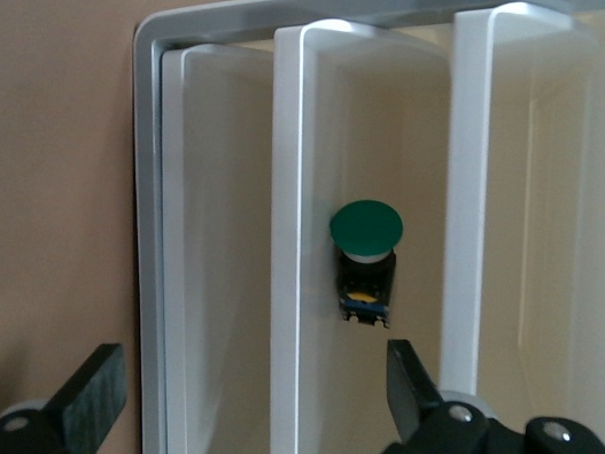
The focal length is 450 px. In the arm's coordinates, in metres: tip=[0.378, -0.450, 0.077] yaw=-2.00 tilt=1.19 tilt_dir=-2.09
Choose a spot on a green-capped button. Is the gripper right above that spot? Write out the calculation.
Green-capped button: at (365, 259)
Spot straight below the gripper: (83, 314)
Gap right in the picture: about 0.085 m
Gap up in the picture: about 0.009 m
Picture right, in the arm's axes = (cos(yaw), sin(yaw)) = (cos(-2.00), sin(-2.00)) = (-0.416, -0.909)
Picture up, in the arm's axes = (-sin(yaw), cos(yaw)) = (0.909, -0.416)
Move = gap right * picture right + gap up * picture up = 0.085 * (-0.416, -0.909) + 0.009 * (0.909, -0.416) = (-0.027, -0.081) m
New position = tip + move = (0.378, -0.450) + (-0.027, -0.081) = (0.351, -0.531) m
Distance to move = sqrt((-0.027)^2 + (-0.081)^2) = 0.085 m
Lined up (within 0.02 m)? 0.085 >= 0.02, so no
